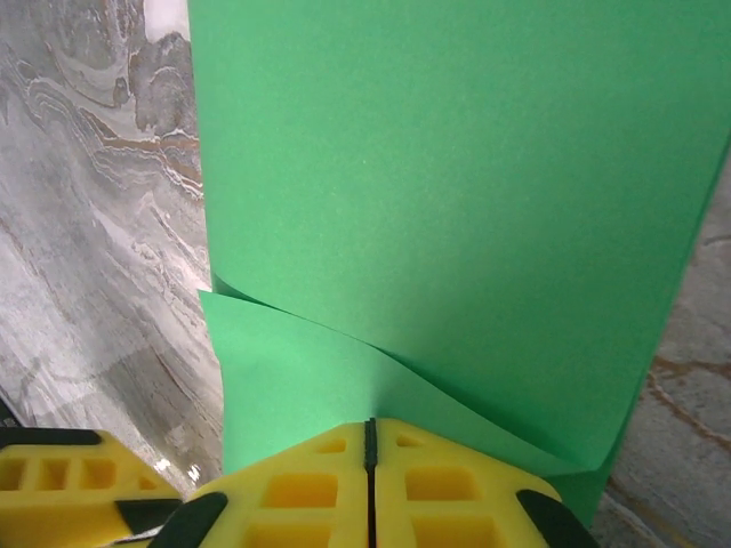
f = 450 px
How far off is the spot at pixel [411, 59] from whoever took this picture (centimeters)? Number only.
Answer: 6.6
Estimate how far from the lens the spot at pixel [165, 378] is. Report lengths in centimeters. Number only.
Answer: 15.9
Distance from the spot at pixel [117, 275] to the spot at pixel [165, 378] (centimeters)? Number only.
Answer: 4.1
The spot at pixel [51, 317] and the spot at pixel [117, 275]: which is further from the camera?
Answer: spot at pixel [51, 317]
